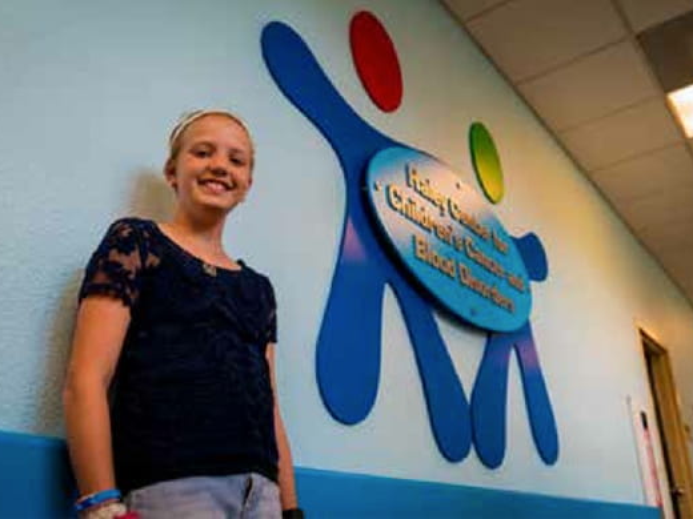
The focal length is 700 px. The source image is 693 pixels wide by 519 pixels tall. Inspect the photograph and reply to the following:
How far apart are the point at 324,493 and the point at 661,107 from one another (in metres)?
2.98

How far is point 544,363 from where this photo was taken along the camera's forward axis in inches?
111

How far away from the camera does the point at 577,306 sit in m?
3.42

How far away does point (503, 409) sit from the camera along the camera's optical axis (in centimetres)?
235

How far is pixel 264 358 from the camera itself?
1199 mm

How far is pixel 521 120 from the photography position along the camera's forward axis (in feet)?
11.1

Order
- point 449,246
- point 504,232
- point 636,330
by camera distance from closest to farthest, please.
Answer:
point 449,246
point 504,232
point 636,330

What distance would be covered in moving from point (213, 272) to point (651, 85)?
2961 mm

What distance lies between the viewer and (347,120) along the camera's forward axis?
1917 mm

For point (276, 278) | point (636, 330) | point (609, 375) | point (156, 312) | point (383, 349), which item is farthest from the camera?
point (636, 330)

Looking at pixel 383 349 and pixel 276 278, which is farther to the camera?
pixel 383 349

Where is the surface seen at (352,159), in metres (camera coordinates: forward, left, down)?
(1.90, -0.02, -0.27)

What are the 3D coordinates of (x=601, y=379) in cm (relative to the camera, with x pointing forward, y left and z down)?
(349, -127, 60)

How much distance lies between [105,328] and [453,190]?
1634 mm

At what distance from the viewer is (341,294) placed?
1700mm

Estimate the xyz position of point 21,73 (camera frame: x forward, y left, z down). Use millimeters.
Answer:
(1066, 498, -285)

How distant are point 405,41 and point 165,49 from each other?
1279 mm

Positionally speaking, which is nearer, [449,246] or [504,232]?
[449,246]

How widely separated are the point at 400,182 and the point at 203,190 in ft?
3.19

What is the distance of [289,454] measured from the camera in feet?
4.10

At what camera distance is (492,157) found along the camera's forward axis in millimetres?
2913

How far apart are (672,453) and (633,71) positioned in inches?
112
